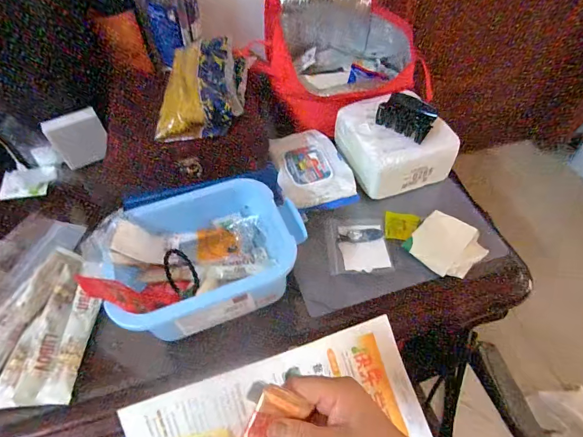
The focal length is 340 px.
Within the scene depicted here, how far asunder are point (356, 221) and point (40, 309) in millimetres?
417

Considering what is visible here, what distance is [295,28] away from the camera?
638 millimetres

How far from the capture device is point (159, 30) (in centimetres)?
56.6

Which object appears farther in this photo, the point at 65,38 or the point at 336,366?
the point at 65,38

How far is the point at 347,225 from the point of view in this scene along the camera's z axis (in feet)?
1.591

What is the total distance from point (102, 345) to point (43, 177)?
1.065 ft

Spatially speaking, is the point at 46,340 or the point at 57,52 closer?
the point at 46,340

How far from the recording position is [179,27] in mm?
569

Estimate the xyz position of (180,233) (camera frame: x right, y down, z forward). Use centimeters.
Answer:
(-14.0, 1.9, 43.0)

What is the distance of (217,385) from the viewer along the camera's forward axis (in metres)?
0.392

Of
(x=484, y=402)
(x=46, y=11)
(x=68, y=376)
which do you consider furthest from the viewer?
(x=484, y=402)

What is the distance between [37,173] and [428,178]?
2.094ft

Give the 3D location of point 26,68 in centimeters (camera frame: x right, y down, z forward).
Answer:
(-40.7, -23.1, 53.7)

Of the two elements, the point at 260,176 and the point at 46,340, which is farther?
the point at 260,176

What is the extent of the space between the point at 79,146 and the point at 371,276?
51.3cm

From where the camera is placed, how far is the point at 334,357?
408mm

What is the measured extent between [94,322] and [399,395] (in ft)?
1.248

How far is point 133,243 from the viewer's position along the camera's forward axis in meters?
0.393

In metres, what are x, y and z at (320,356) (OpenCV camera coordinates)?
(0.035, 0.168, 0.405)

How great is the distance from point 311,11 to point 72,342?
25.30 inches

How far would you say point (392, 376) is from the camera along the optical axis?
0.411 m

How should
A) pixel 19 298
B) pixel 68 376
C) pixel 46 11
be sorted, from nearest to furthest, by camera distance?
pixel 68 376, pixel 19 298, pixel 46 11

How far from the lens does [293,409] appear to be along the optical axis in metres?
0.265
